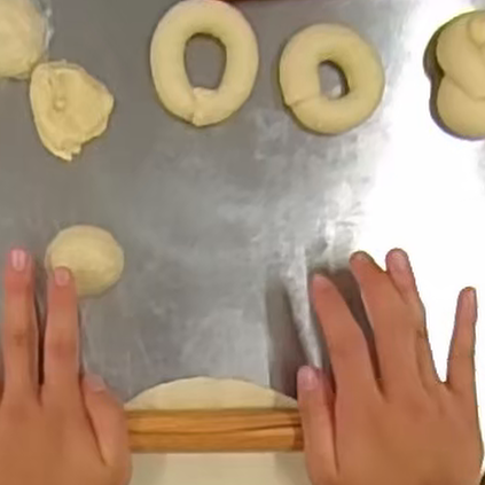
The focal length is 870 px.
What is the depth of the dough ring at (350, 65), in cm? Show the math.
Edges: (331, 23), (331, 135)
True span ≈ 7.1 cm
Span in the image = 135 − 23 = 112 px
Depth = focal length × true span ÷ span in the image = 870 × 7.1 ÷ 112 = 55.2 cm
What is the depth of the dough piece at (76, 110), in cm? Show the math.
Edges: (67, 61), (67, 161)
True span ≈ 6.2 cm
Span in the image = 161 − 61 = 100 px
Depth = focal length × true span ÷ span in the image = 870 × 6.2 ÷ 100 = 53.9 cm
